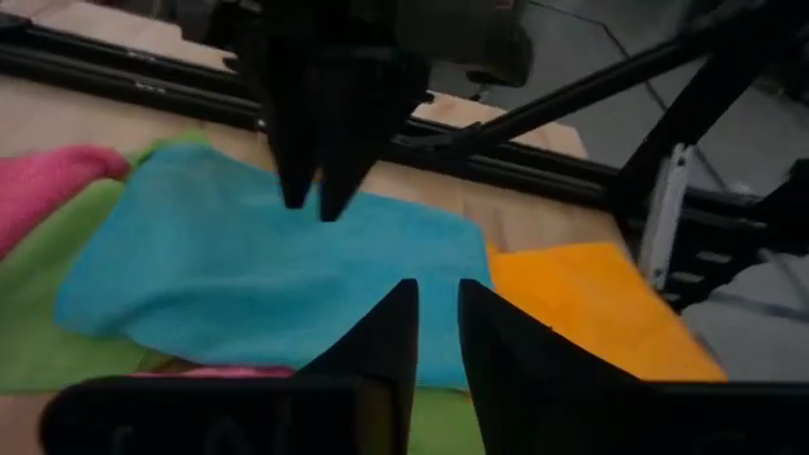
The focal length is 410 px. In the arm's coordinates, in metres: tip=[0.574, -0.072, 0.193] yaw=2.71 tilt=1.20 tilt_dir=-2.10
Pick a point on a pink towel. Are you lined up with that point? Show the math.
Pink towel: at (46, 176)
Spot straight below the gripper: below the image
Offset right in the image ≈ -0.239 m
Offset up in the image ≈ 0.167 m
Image right, in the arm's axes = (cos(yaw), sin(yaw)) = (cos(2.71), sin(2.71)) = (-0.908, 0.418)
Image up, in the arm's axes = (-sin(yaw), cos(yaw)) = (-0.418, -0.908)
Move = offset right × image right + offset up × image up = -0.239 × (-0.908, 0.418) + 0.167 × (-0.418, -0.908) = (0.147, -0.252) m
New position = tip + move = (0.574, -0.072) + (0.147, -0.252) = (0.721, -0.324) m
Distance to move = √(0.147² + (-0.252)²) = 0.292 m
Lined up (within 0.02 m)? 0.292 ≥ 0.02, so no
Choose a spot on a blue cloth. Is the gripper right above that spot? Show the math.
Blue cloth: at (215, 273)
Spot straight below the gripper: below the image
Offset right in the image ≈ -0.106 m
Offset up in the image ≈ 0.112 m
Image right, in the arm's axes = (cos(yaw), sin(yaw)) = (cos(2.71), sin(2.71)) = (-0.908, 0.418)
Image up, in the arm's axes = (-sin(yaw), cos(yaw)) = (-0.418, -0.908)
Move = offset right × image right + offset up × image up = -0.106 × (-0.908, 0.418) + 0.112 × (-0.418, -0.908) = (0.049, -0.146) m
New position = tip + move = (0.574, -0.072) + (0.049, -0.146) = (0.623, -0.218) m
Distance to move = √(0.049² + (-0.146)²) = 0.154 m
Lined up (within 0.02 m)? 0.154 ≥ 0.02, so no
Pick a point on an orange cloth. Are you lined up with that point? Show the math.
Orange cloth: at (574, 285)
Spot straight below the gripper: below the image
Offset right in the image ≈ 0.189 m
Offset up in the image ≈ 0.181 m
Image right, in the arm's axes = (cos(yaw), sin(yaw)) = (cos(2.71), sin(2.71)) = (-0.908, 0.418)
Image up, in the arm's axes = (-sin(yaw), cos(yaw)) = (-0.418, -0.908)
Move = offset right × image right + offset up × image up = 0.189 × (-0.908, 0.418) + 0.181 × (-0.418, -0.908) = (-0.247, -0.085) m
New position = tip + move = (0.574, -0.072) + (-0.247, -0.085) = (0.327, -0.157) m
Distance to move = √((-0.247)² + (-0.085)²) = 0.261 m
Lined up (within 0.02 m)? 0.261 ≥ 0.02, so no
